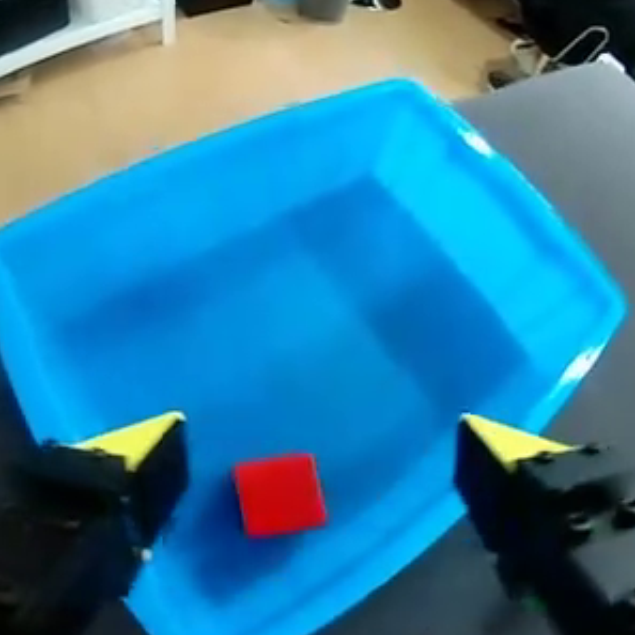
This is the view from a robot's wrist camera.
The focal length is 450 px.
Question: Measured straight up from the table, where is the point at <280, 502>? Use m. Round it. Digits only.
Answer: 0.04

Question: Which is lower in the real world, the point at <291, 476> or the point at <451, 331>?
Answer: point at <451, 331>

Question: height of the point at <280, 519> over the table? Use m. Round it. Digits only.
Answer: 0.04

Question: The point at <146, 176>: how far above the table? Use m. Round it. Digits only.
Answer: 0.07

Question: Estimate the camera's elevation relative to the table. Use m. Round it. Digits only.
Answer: 0.20

